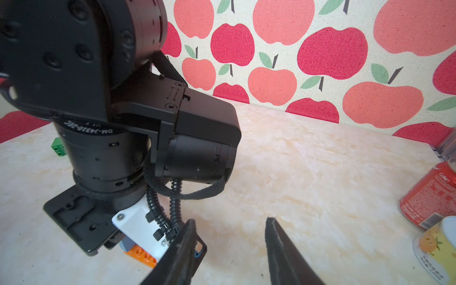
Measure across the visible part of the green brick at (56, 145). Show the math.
True size ~ 4.4 cm
Opposite edges: (54, 139), (61, 155)
Size in pixels = sqrt((61 - 54)**2 + (155 - 139)**2) = 17 px
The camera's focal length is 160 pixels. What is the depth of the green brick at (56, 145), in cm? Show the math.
Depth = focal length * true size / size in pixels = 160 * 4.4 / 17 = 41.4 cm
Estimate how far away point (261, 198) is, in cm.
32.6
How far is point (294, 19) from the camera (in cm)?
48.4
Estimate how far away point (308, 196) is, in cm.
33.0
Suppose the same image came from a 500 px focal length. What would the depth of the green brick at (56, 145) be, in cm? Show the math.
Depth = focal length * true size / size in pixels = 500 * 4.4 / 17 = 129.4 cm
